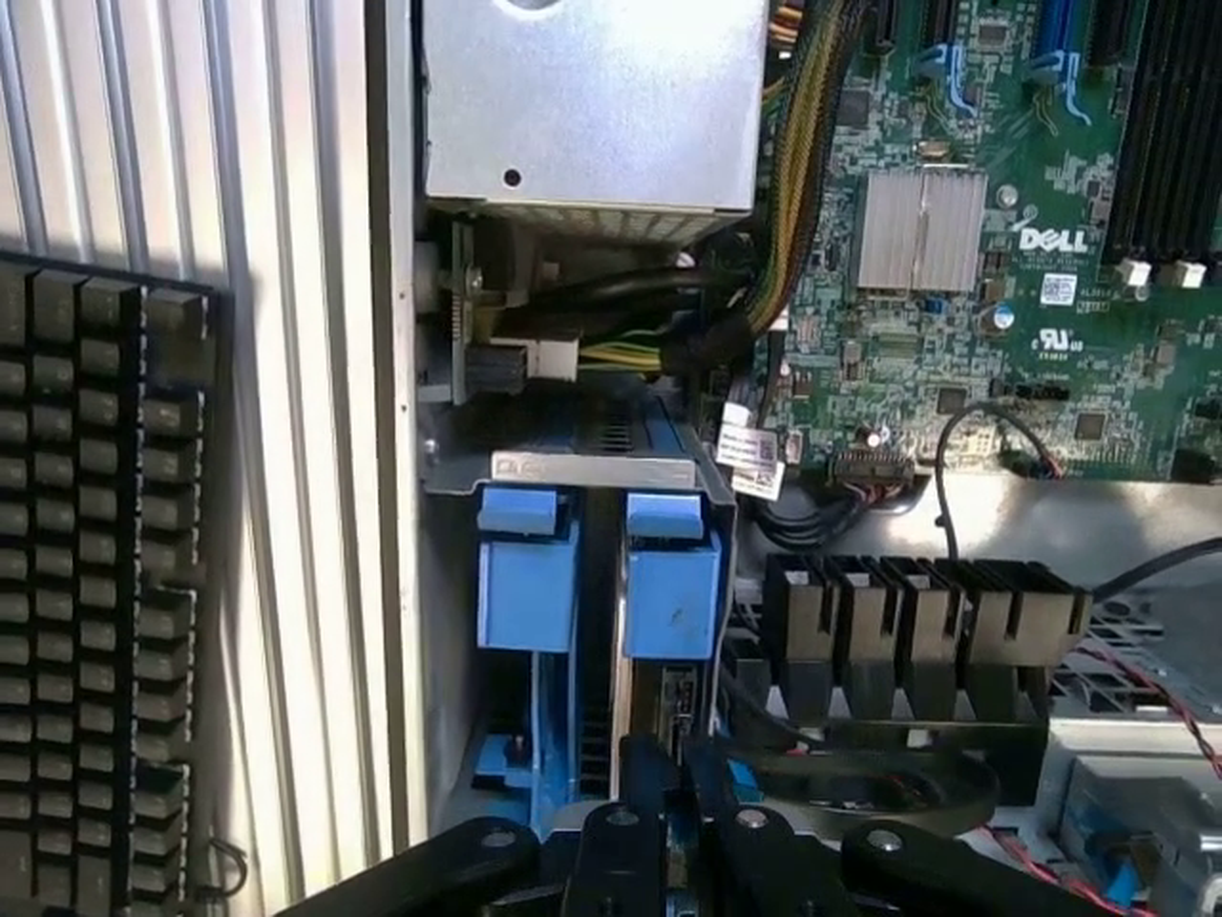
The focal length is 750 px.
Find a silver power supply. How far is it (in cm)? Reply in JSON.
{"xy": [585, 96], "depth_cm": 13.6}
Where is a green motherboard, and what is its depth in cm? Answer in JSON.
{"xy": [991, 251], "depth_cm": 28.0}
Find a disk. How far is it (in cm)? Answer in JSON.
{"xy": [674, 585], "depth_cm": 16.8}
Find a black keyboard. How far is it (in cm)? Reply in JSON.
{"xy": [96, 572], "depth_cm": 29.8}
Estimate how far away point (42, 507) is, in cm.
29.0
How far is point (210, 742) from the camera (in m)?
0.347
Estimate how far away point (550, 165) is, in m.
0.139
